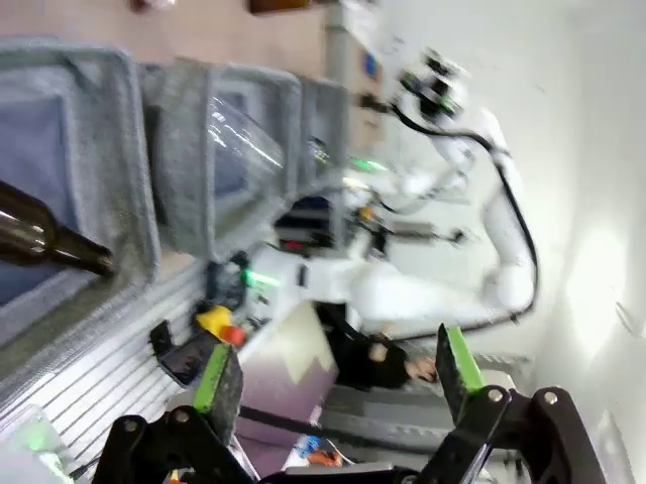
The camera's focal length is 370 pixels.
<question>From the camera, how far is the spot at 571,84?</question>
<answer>2.725 metres</answer>
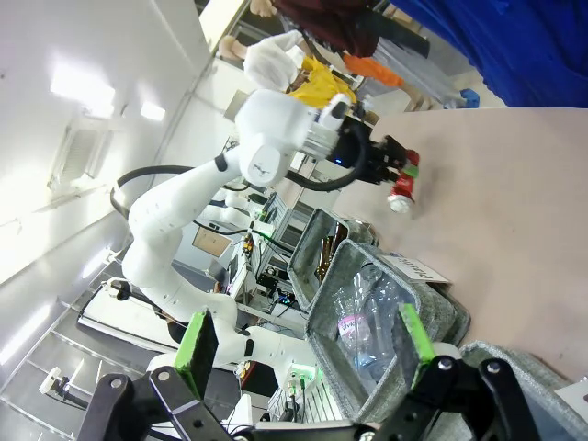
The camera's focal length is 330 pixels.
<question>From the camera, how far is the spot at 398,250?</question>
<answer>0.647 metres</answer>
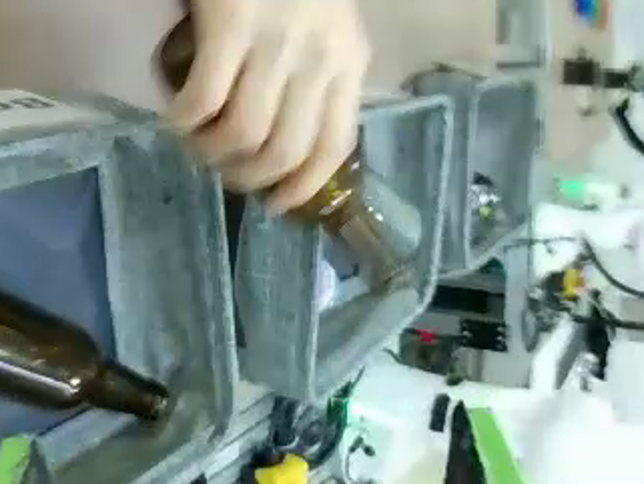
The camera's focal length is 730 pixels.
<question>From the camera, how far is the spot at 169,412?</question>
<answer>0.491 metres</answer>
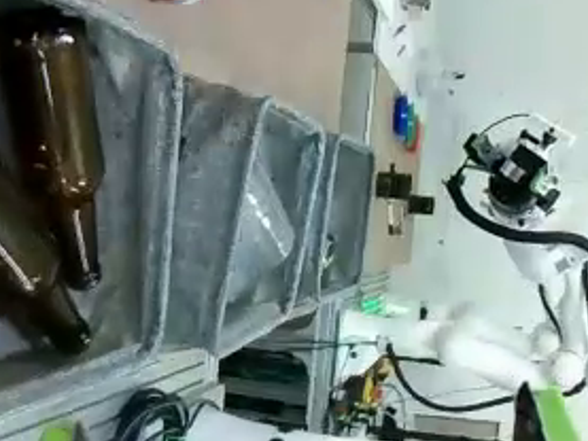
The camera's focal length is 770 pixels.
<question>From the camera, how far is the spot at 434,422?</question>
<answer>2.985 metres</answer>
